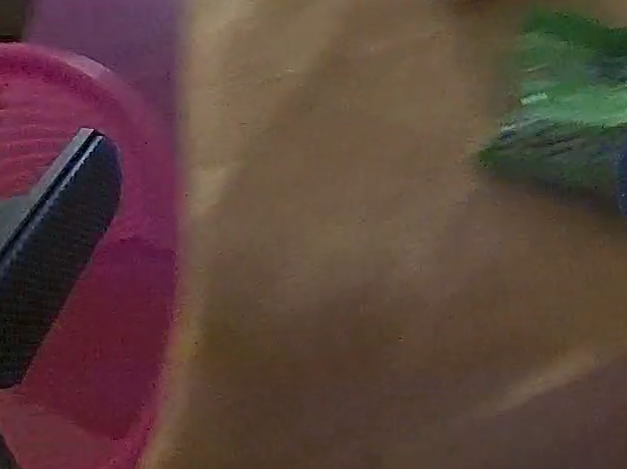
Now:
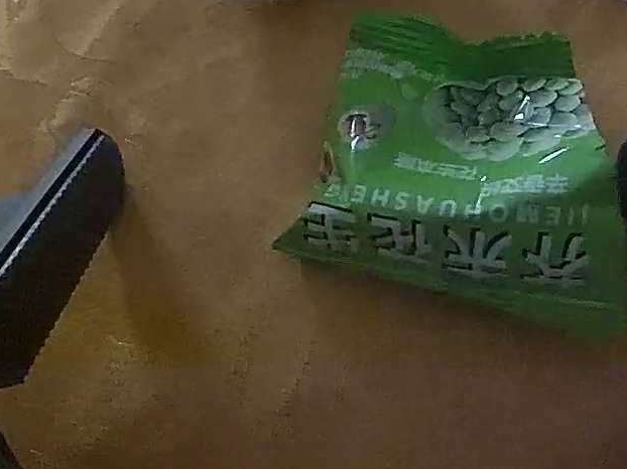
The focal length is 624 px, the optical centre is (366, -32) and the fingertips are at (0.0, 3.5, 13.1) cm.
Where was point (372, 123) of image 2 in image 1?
[544, 75]
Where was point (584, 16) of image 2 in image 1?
out of view
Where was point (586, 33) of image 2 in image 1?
out of view
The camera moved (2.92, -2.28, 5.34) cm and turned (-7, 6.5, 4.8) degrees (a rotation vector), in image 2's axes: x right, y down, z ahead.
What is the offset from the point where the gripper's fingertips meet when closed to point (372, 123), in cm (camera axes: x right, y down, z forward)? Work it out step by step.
Match in image 1: (544, 75)
Lens distortion: small
Without the rotation = (544, 75) rotated by (7, -6.5, -4.8) degrees = (473, -16)
Parallax in y = -16 - 123 = -139 px
Pixels from centre = -16 - (-32) = 16 px
Depth = (focal length × move down - pixels from centre × move ahead) / parallax = (624 × (-2.28) - 16 × 5.34) / (-139) = (-1422.72 - 85.44) / (-139) = -1508.16 / (-139) = 10.9 cm
Right of the camera = (x - centre x) × depth / focal length = (372 - 366) × 10.9 / 624 = 0.1 cm
Down from the camera = (y - centre y) × depth / focal length = (123 - (-32)) × 10.9 / 624 = 2.7 cm
Offset = (right, down, depth) - fingertips = (0.1, 2.7, 10.9) - (0.0, 3.5, 13.1) = (0.1, -0.8, -2.2) cm
Between the fingers? maybe
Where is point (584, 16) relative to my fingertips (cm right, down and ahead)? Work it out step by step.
Match in image 1: out of view, so can't triangulate
Depth ≈ 13.9 cm
Right of the camera ≈ 5.1 cm
Down from the camera ≈ 1.1 cm
Offset = (right, down, depth) - fingertips = (5.1, 1.1, 13.9) - (0.0, 3.5, 13.1) = (5.1, -2.4, 0.8) cm
Between the fingers? no
